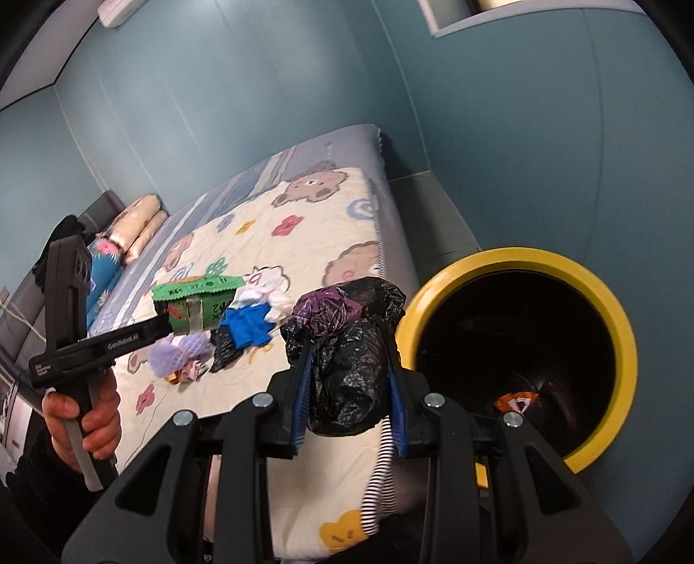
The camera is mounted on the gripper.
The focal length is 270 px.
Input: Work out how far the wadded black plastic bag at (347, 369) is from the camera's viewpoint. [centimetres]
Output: 10.1 cm
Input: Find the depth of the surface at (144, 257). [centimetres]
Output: 133.7 cm
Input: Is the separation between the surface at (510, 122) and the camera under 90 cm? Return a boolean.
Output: true
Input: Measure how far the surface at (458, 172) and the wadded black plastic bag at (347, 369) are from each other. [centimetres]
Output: 116.8 cm
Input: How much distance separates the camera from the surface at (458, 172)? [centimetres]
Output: 103.3 cm
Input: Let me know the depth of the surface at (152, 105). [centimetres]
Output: 125.4 cm
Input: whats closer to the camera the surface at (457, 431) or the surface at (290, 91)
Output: the surface at (457, 431)
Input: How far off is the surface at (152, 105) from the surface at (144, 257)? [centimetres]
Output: 118.6 cm
